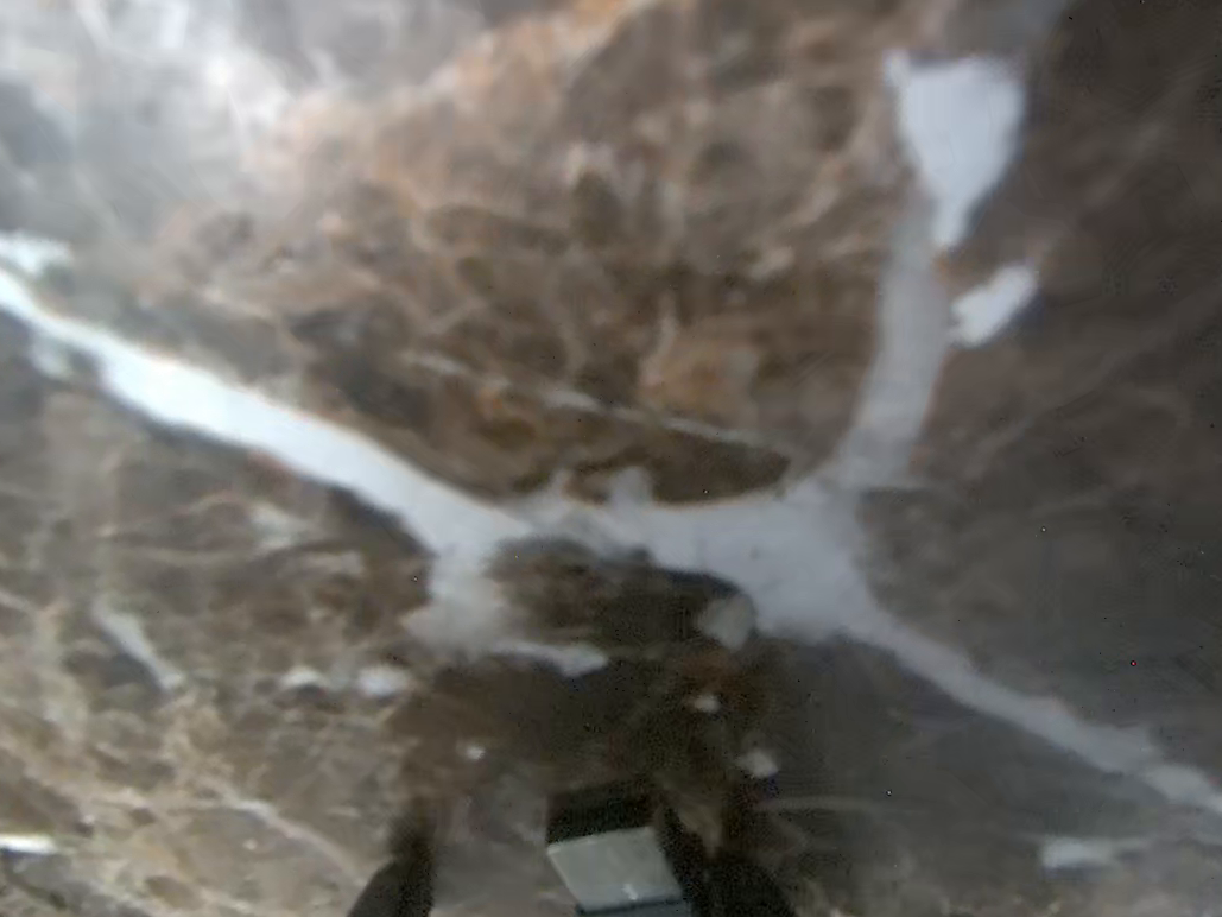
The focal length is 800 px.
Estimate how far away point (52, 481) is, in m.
0.06
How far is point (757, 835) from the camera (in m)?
0.09
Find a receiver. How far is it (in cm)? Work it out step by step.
Position in the image: (613, 873)
Opposite edges: (552, 867), (701, 860)
Size in pixels = √((701 − 552)² + (867 − 860)²) = 149 px
True size ≈ 1.7 cm
Depth = focal length × true size ÷ size in pixels = 800 × 1.7 ÷ 149 = 9.1 cm
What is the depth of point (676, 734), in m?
0.08
